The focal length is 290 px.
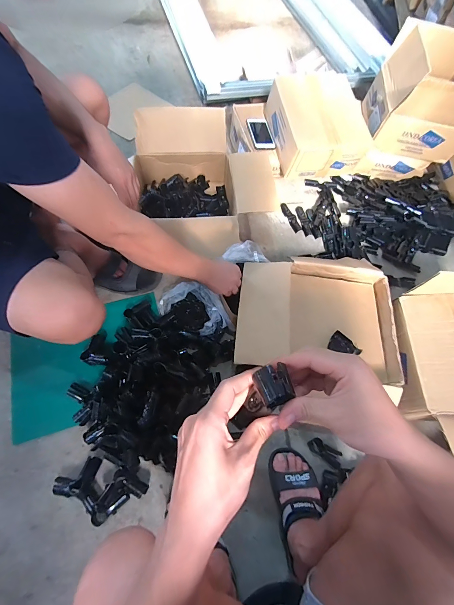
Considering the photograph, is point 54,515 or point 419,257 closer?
point 54,515

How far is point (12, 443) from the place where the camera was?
69.8 cm

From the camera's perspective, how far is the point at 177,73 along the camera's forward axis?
133.8 centimetres

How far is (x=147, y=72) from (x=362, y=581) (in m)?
1.814

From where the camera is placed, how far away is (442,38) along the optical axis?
97.6 cm

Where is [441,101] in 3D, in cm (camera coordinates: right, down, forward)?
(64.0, -59.9, 86.3)

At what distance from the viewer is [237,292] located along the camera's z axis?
80.7 cm

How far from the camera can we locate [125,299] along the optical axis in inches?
36.13

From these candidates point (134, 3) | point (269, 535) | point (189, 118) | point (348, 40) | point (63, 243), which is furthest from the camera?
point (134, 3)

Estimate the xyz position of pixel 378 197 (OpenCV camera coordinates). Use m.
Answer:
(0.552, -0.382, 1.052)

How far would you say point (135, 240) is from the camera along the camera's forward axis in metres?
0.550

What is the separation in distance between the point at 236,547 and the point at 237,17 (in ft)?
7.687

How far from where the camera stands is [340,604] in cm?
39.9

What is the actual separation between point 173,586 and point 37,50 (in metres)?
1.952

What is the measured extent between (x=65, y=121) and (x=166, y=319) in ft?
1.669

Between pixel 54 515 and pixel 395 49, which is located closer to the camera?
pixel 54 515

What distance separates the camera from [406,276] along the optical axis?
3.233 ft

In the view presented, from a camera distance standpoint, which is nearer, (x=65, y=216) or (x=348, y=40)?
(x=65, y=216)

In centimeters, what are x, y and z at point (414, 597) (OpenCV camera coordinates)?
(22.5, 35.4, 34.7)

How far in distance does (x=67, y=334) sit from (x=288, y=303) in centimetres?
51.4

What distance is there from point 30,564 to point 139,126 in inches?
46.30

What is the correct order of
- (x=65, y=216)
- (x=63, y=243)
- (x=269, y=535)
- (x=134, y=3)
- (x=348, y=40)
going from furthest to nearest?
(x=134, y=3) → (x=348, y=40) → (x=63, y=243) → (x=269, y=535) → (x=65, y=216)

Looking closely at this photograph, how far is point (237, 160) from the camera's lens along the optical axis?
94.2cm
